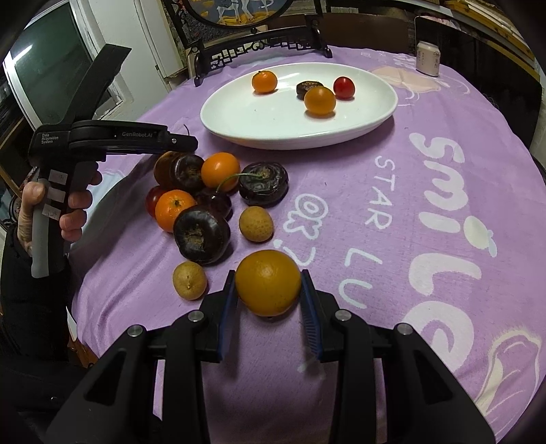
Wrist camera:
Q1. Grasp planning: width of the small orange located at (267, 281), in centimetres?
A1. The small orange located at (267, 281): about 3 cm.

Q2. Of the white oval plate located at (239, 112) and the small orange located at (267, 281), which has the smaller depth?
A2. The closer one is the small orange.

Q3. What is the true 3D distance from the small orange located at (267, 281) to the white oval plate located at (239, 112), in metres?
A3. That's roughly 0.25 m.

